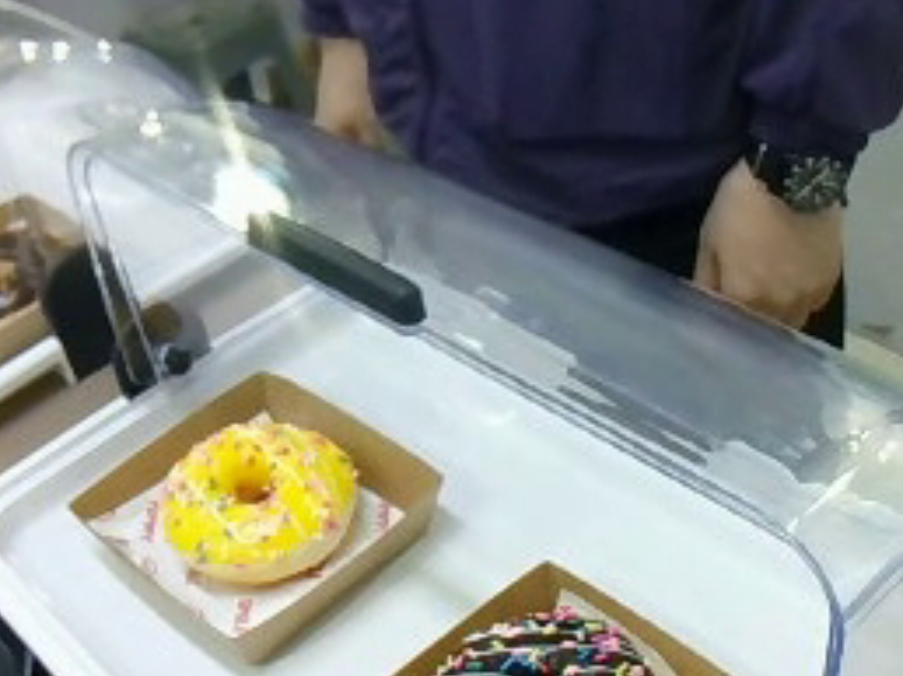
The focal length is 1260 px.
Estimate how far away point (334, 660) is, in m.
0.550
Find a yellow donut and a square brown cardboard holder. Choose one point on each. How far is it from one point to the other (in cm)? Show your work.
Yellow donut: pixel (260, 499), depth ≈ 60.3 cm
Square brown cardboard holder: pixel (393, 467), depth ≈ 60.4 cm
Difference across the image ≈ 6.7 cm
Depth difference = 60.4 - 60.3 = 0.1 cm
Distance = sqrt(difference across the image^2 + depth difference^2) = sqrt(6.7^2 + 0.1^2) = 6.7 cm
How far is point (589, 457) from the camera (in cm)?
63.5
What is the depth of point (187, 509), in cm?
58.2
